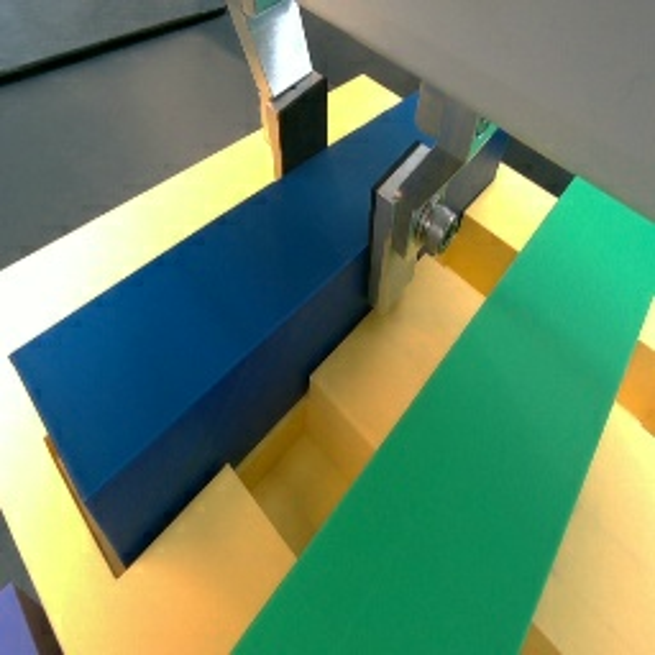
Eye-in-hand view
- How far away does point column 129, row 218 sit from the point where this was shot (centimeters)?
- 15.9 centimeters, roughly.
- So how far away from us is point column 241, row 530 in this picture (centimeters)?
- Point column 241, row 530 sits about 10.3 centimeters away.
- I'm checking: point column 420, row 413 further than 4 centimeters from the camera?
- yes
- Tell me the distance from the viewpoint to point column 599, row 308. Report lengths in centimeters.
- 11.7 centimeters or so.
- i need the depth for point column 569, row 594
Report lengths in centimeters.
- Its depth is about 10.3 centimeters.
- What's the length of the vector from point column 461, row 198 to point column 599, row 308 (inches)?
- Looks like 2.8 inches.
